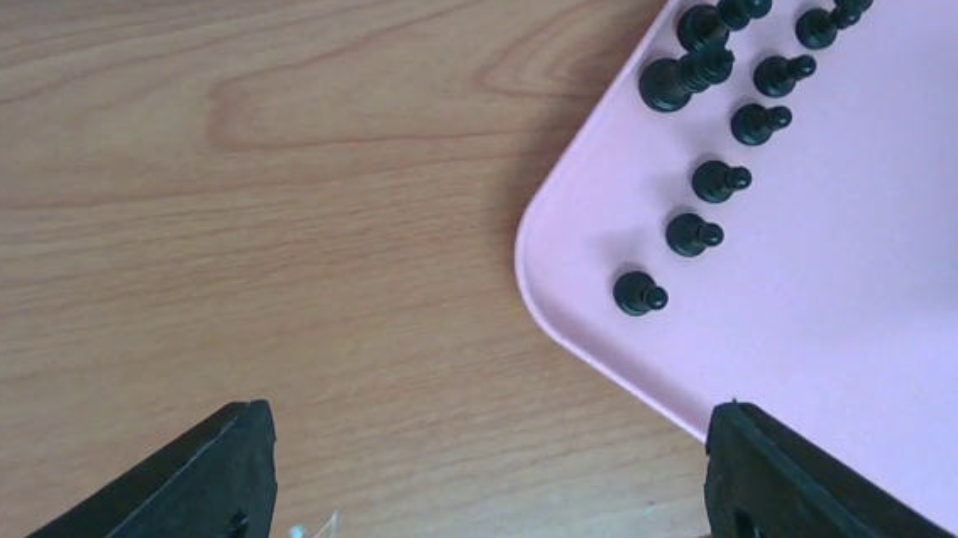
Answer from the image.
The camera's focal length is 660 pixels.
left or right from the fingertips to the pink tray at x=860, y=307 ... Right.
left or right from the fingertips to the black pawn at x=691, y=234 ... Right.
the black pawn at x=691, y=234 forward separation from the gripper tips along the gripper's pointing direction ... 137 millimeters.
sensor-to-pink tray distance ... 253 millimeters.
